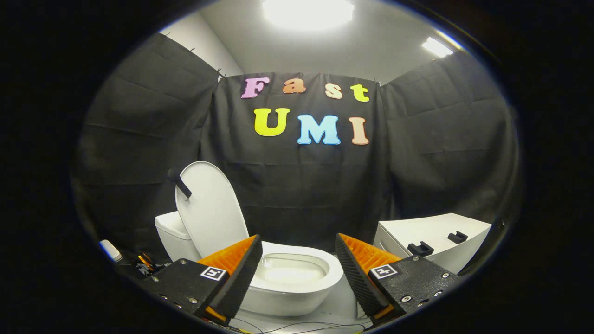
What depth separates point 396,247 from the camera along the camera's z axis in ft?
1.299

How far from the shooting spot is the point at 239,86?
115.1cm

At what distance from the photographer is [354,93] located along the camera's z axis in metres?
1.274

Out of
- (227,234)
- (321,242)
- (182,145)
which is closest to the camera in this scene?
(227,234)

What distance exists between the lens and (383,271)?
6.5cm

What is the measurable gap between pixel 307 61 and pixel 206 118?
1.693 m

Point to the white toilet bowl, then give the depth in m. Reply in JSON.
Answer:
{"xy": [297, 278], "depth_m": 0.408}

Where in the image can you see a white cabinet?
(433, 239)

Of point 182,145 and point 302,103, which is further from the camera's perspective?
point 302,103

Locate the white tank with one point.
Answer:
(172, 234)

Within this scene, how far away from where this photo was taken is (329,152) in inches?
48.64

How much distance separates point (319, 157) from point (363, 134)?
485 mm

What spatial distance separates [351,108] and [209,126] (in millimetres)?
1315

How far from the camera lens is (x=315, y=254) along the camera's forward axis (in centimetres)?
54.0

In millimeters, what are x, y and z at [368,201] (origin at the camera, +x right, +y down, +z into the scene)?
(590, 288, 1252)

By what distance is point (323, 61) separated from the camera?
1582mm

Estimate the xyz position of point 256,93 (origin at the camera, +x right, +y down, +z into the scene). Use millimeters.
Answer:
(-417, -837, 1174)

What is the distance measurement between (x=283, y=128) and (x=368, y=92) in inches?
40.33

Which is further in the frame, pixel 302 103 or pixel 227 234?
pixel 302 103

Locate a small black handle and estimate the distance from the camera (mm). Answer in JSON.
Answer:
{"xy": [179, 183], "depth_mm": 326}

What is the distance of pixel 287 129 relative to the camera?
120.3 cm
